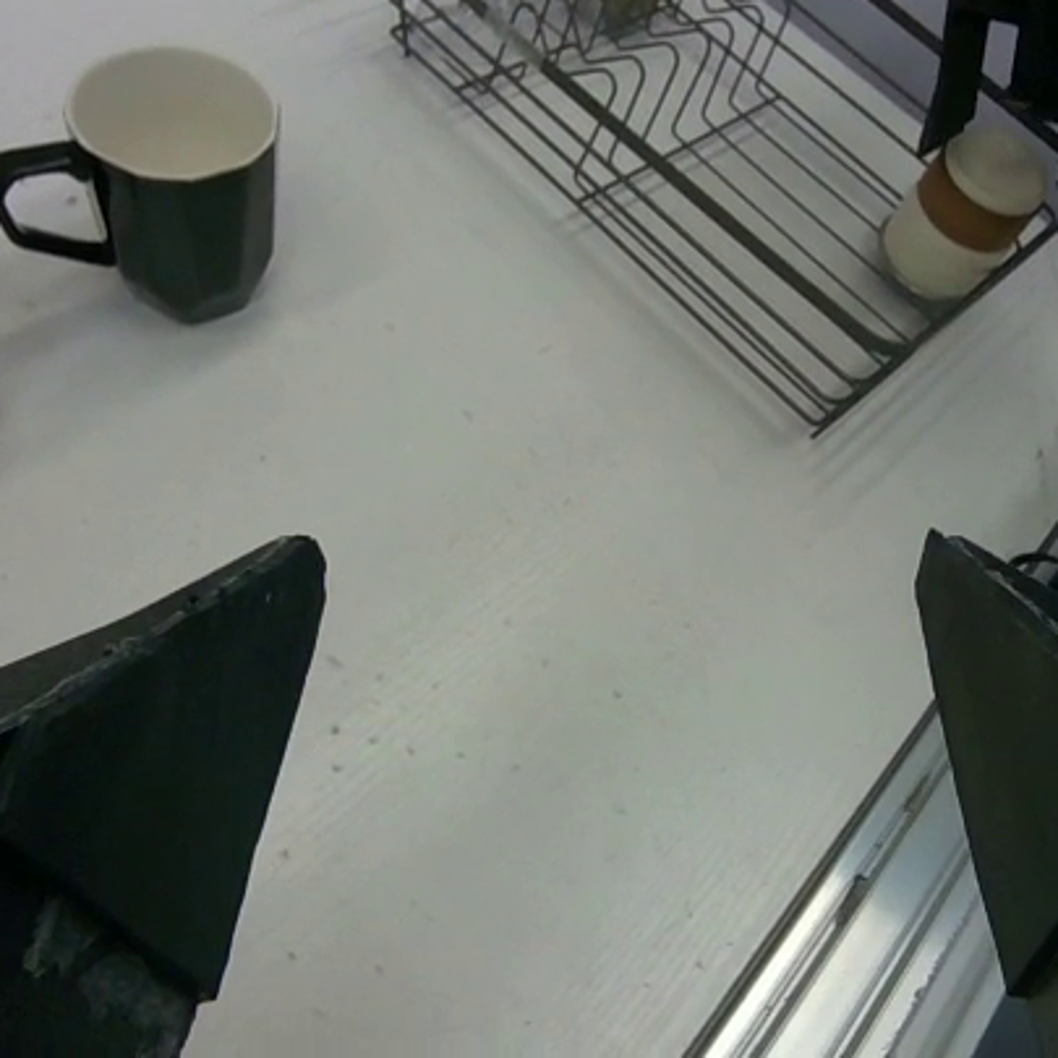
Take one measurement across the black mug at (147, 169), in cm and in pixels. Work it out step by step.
Actual size ~ 10.5 cm
Endpoints: (104, 264), (202, 54)
Size in the image = sqrt((202 - 104)**2 + (264 - 54)**2) = 232 px
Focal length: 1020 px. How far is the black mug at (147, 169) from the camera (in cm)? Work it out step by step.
Distance from the camera = focal length * actual size / size in the image = 1020 * 10.5 / 232 = 46.2 cm
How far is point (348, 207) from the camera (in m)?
0.570
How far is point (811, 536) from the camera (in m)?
0.545
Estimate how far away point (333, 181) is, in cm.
57.7
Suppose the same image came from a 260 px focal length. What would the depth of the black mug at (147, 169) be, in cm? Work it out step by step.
Distance from the camera = focal length * actual size / size in the image = 260 * 10.5 / 232 = 11.8 cm
